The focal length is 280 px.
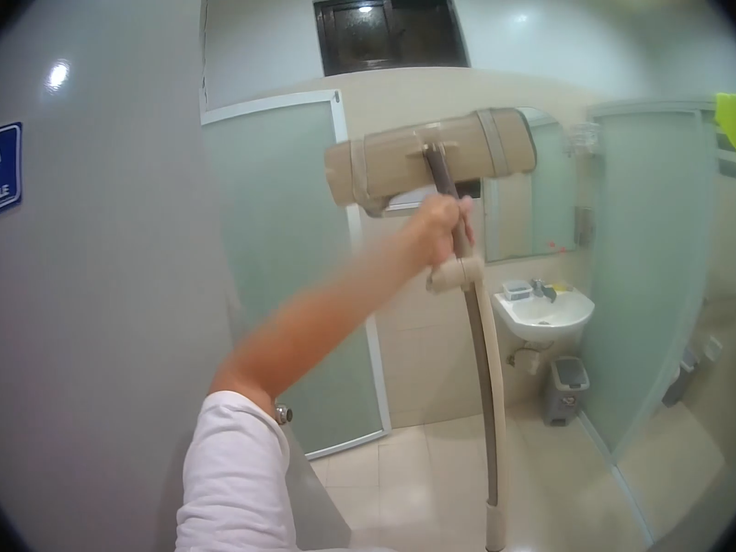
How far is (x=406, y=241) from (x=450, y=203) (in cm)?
6.8

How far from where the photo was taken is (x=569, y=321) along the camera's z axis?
113.3 cm

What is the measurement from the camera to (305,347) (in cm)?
25.1

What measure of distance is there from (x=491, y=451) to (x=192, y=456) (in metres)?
0.346

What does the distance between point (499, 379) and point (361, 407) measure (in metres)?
1.297

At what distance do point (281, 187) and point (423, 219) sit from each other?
80.9 centimetres

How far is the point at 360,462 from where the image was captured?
1.454 metres

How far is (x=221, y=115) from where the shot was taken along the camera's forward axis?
0.753 meters

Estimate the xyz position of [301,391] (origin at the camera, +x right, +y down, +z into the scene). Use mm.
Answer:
(-310, 541, 1226)

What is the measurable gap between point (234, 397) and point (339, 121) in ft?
3.431

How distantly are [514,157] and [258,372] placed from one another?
432mm

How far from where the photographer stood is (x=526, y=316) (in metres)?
1.184

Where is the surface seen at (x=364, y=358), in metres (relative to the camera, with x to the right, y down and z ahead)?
(-0.019, 0.393, 1.323)

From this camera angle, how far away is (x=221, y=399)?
21.2 cm

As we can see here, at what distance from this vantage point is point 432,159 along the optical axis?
0.356 meters

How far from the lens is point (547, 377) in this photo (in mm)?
1426

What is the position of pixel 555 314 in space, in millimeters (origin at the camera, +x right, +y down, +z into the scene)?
(931, 188, 1181)

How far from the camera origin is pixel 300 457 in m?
0.713
